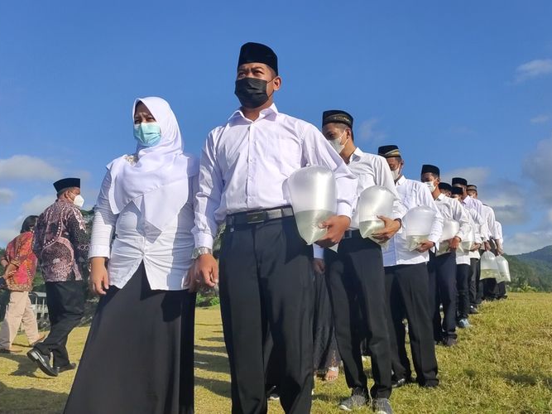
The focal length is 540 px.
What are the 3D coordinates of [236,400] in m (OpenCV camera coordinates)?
(-0.21, 1.02, 2.86)

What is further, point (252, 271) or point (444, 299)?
point (444, 299)

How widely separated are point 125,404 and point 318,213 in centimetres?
151

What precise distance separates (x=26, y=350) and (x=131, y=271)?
6361 mm

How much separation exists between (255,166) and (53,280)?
444 cm

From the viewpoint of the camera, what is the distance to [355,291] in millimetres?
4357

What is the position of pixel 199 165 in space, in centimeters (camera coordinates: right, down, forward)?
(-50, -27, 350)

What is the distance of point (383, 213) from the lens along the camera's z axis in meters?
4.23

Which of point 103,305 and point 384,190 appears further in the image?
point 384,190

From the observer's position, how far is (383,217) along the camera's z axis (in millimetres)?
4214

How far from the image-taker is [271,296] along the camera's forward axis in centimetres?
281

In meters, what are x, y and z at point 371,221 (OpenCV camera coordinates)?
(0.73, 0.11, 4.16)

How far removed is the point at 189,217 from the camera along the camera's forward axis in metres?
3.37

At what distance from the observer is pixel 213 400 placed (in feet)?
15.9

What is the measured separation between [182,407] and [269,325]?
83 cm

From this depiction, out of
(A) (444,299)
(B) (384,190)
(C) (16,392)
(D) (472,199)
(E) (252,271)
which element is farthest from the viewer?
(D) (472,199)

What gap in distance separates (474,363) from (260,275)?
12.7 ft

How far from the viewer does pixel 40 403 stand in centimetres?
493

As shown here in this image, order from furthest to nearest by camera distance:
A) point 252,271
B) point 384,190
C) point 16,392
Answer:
point 16,392 > point 384,190 > point 252,271

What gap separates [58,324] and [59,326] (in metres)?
0.05

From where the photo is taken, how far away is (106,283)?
10.6 feet

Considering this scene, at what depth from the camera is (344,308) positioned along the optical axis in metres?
4.39

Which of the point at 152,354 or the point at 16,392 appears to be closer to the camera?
the point at 152,354
